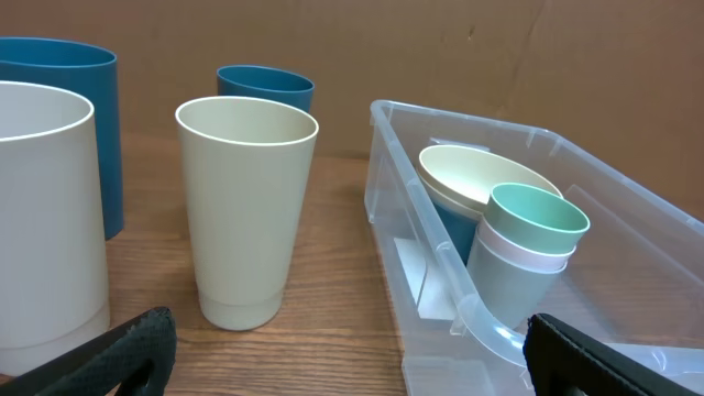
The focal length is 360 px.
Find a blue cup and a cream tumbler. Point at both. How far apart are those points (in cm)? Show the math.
Blue cup: pixel (289, 83), depth ~ 35.2 cm
Cream tumbler: pixel (235, 144), depth ~ 19.5 cm
Difference in the image plane ~ 8.5 cm
Depth difference = 35.2 - 19.5 = 15.7 cm
Distance = sqrt(difference in the image plane**2 + depth difference**2) = sqrt(8.5**2 + 15.7**2) = 17.9 cm
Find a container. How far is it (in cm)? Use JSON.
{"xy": [627, 292], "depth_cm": 36.0}
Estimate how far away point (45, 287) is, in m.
0.192
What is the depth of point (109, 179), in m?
0.320
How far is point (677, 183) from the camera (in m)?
0.756
